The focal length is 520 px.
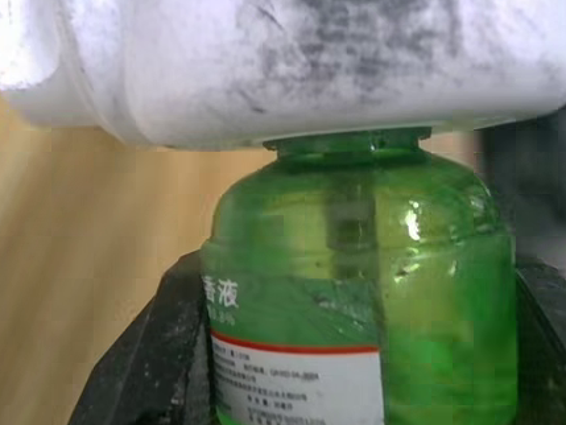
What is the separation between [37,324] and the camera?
8.62 inches

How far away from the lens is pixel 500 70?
0.052 metres

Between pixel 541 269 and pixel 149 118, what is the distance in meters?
0.057

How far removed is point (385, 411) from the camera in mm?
60

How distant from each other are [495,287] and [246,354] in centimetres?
3.3

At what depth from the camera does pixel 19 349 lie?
21.1 centimetres

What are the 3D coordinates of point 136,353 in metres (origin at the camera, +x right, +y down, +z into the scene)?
(-0.018, 0.017, 0.065)

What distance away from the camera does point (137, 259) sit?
0.801 ft

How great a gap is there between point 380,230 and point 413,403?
2.1cm

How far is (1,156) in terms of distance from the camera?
267 millimetres

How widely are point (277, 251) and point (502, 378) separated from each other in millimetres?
33

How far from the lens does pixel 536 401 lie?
0.211ft

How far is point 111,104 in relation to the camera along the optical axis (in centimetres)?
6.2

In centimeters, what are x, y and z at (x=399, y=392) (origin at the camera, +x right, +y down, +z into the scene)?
(1.3, 2.1, 6.0)

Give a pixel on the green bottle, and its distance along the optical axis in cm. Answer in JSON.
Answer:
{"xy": [362, 296], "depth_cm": 5.9}
